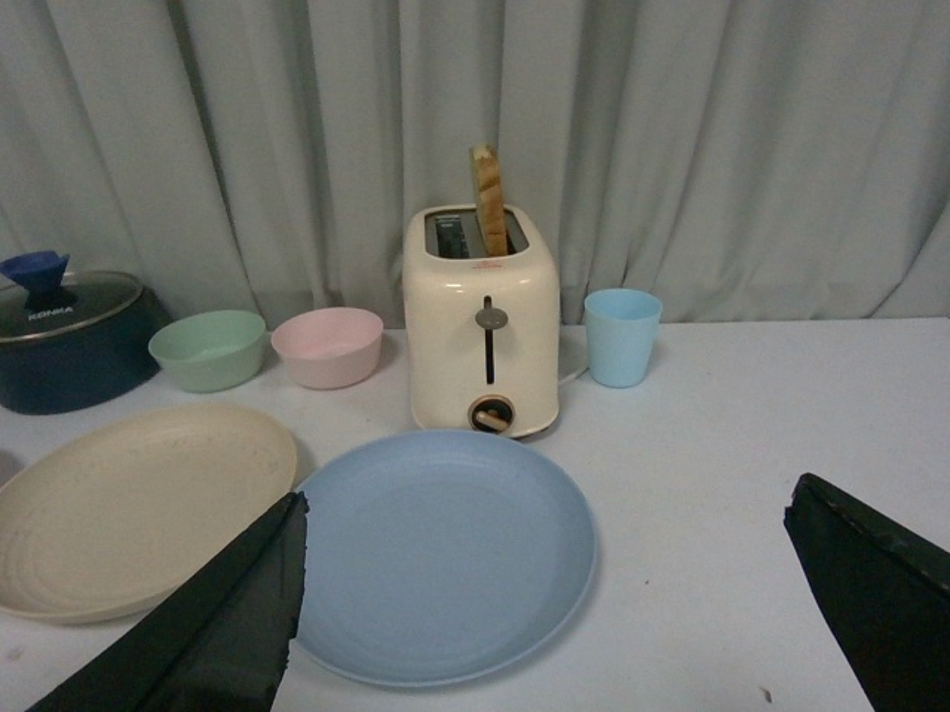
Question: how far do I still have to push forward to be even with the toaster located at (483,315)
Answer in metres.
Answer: approximately 0.327 m

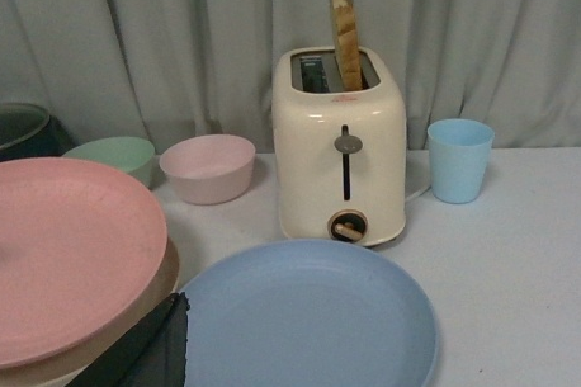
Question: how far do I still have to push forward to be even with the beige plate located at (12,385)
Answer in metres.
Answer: approximately 0.176 m

